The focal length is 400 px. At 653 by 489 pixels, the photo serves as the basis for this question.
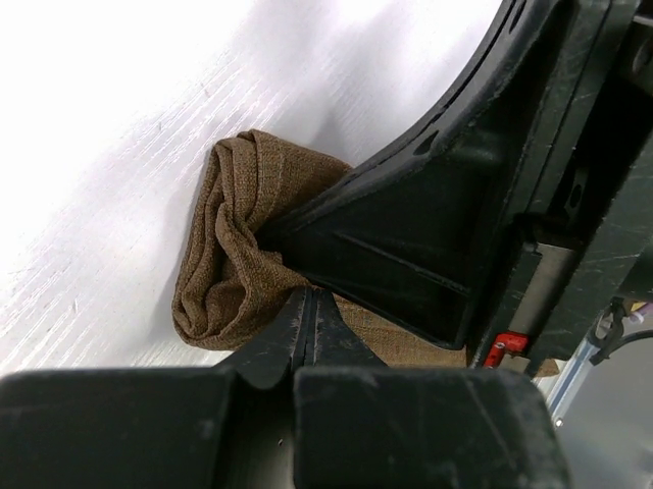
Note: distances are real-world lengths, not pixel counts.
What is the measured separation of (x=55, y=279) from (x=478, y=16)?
0.226 m

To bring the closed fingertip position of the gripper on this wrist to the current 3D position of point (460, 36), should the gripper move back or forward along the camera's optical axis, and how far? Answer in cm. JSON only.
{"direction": "forward", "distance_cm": 5.3}

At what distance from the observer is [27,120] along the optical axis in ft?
0.379

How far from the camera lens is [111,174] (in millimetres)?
131

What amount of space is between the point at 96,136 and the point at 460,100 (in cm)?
11.0

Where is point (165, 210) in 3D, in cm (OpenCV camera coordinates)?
(-5.9, -1.4, 14.2)

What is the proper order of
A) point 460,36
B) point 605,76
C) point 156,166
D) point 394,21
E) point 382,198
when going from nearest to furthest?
1. point 605,76
2. point 382,198
3. point 156,166
4. point 394,21
5. point 460,36

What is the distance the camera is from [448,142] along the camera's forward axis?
9.5 cm

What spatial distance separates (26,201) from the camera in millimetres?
120

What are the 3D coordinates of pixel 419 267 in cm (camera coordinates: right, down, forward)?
(2.8, 0.5, 12.2)

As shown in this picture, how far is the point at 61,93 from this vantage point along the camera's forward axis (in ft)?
0.389

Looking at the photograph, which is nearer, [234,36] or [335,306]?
[335,306]

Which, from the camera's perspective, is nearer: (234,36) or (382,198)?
(382,198)

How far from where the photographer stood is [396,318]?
0.135 m

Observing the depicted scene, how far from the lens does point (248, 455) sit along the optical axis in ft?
0.163

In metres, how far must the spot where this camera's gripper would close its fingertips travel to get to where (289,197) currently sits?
0.038

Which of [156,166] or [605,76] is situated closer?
[605,76]

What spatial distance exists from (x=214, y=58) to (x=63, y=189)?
67 millimetres

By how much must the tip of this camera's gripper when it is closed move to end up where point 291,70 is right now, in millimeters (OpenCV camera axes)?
(-9, -87, 7)

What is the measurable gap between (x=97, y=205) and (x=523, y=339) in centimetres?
13.6

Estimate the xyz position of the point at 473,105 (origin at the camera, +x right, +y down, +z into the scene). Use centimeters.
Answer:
(3.2, -3.3, 8.9)

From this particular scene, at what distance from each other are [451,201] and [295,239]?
0.056 metres

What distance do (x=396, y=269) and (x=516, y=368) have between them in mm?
44

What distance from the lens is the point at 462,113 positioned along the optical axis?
0.306 feet

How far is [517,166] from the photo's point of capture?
0.088 m

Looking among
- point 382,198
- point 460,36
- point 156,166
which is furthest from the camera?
point 460,36

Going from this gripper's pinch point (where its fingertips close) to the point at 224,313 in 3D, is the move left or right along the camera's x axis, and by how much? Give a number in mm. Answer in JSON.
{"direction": "left", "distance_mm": 32}
